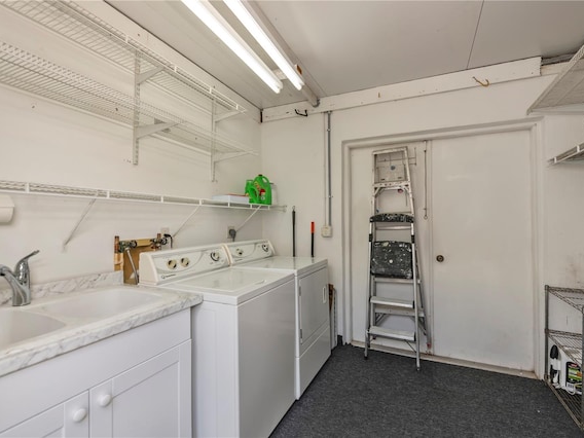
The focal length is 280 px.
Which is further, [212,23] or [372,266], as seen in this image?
[372,266]

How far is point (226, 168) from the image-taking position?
270 cm

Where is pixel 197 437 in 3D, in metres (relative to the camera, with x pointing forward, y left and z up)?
(1.51, 0.51, -1.19)

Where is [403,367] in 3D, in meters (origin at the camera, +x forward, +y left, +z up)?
(2.48, -1.00, -1.33)

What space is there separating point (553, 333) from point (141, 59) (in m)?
3.64

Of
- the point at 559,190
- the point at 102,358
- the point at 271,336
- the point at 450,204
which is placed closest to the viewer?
the point at 102,358

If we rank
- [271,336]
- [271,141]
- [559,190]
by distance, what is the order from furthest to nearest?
[271,141], [559,190], [271,336]

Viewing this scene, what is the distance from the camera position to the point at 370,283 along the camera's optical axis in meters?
2.72

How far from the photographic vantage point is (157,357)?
48.2 inches

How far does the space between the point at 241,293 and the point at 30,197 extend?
1115mm

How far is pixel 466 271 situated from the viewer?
8.55ft

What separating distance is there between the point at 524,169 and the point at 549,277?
93cm

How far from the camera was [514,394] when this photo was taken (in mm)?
2087

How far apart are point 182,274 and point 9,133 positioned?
1.09 meters

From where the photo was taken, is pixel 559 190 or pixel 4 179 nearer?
pixel 4 179

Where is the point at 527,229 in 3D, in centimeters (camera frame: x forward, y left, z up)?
(242, -207, -9)

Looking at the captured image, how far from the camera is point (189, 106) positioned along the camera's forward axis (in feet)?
7.43

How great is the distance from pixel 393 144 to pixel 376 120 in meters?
0.32

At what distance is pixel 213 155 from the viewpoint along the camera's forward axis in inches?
98.3

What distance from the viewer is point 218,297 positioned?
143cm

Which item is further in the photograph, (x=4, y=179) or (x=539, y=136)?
(x=539, y=136)

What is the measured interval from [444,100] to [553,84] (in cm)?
82

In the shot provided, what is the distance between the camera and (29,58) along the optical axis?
108cm
